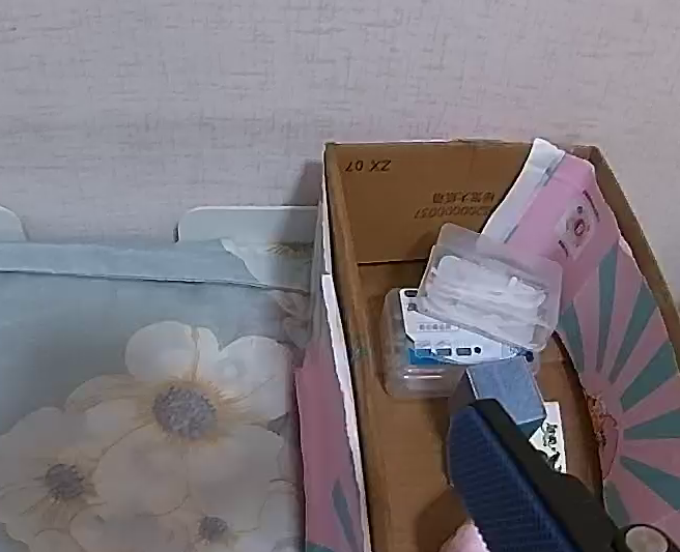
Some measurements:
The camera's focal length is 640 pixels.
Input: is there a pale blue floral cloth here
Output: yes
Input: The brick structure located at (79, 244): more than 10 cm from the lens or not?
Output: This photo doesn't show any brick structure.
